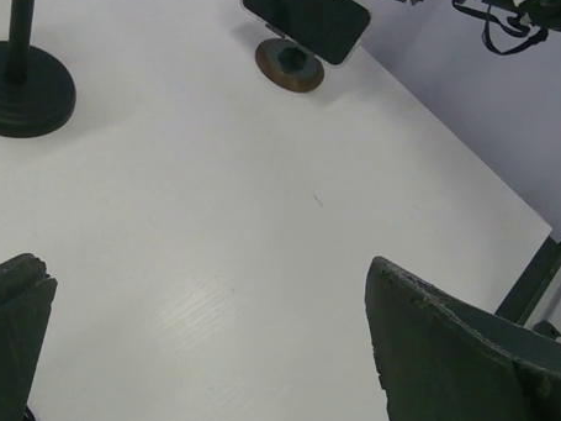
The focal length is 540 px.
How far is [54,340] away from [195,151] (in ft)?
0.784

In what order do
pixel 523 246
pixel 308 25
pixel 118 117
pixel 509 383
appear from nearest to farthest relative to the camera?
pixel 509 383 → pixel 118 117 → pixel 308 25 → pixel 523 246

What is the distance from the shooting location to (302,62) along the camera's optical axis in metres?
0.693

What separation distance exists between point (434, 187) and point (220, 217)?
0.307 metres

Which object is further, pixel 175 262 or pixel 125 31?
pixel 125 31

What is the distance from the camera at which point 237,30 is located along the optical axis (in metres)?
0.689

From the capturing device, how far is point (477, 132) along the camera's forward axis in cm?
79.8

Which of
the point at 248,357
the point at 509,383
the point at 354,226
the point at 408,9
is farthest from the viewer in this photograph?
the point at 408,9

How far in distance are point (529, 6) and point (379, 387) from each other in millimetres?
372

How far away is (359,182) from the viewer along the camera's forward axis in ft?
2.055

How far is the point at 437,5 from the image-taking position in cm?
75.9

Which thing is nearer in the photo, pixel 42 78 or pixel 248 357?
pixel 248 357

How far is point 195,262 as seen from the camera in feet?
1.524

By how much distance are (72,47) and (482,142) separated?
22.54 inches

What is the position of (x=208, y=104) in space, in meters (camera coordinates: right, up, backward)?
(-0.080, 0.118, -0.587)

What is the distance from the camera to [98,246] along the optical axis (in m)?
0.429

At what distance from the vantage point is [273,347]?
1.484 feet

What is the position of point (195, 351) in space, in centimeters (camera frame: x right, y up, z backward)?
(-6.8, -11.1, -41.9)

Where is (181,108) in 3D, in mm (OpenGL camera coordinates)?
(-107, 110, -565)

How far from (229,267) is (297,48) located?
1.143ft

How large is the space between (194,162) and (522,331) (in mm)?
455

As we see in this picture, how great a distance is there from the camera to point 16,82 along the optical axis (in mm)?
459

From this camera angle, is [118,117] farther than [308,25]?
No
